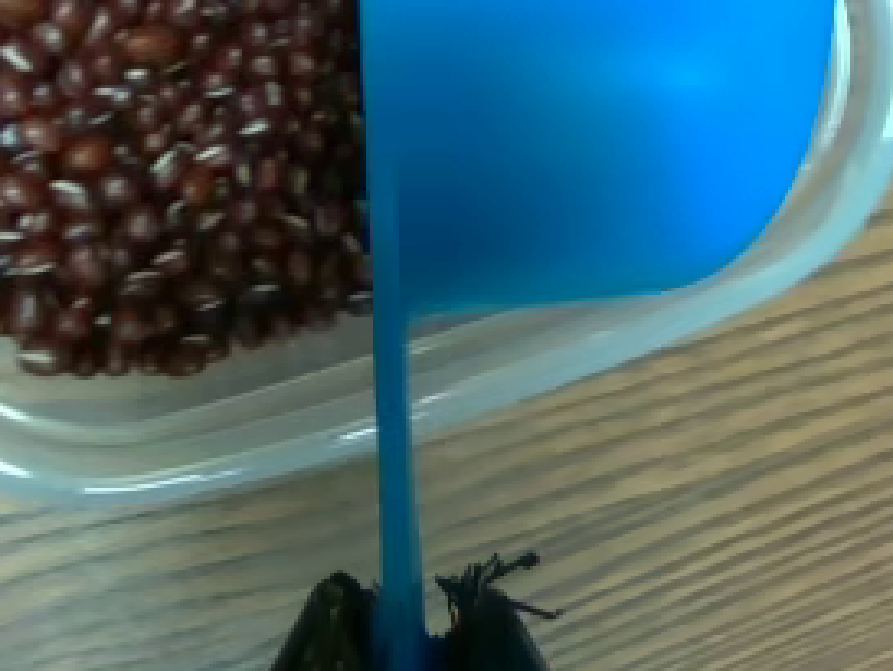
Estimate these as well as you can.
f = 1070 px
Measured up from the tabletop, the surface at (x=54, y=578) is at 0 in.
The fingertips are 5 in off the tabletop.
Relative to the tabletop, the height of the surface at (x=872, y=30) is 3 in.
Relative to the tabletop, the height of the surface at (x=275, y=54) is 1 in.
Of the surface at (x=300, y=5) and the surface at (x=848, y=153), the surface at (x=300, y=5) is lower.
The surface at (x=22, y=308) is 2 in above the tabletop.
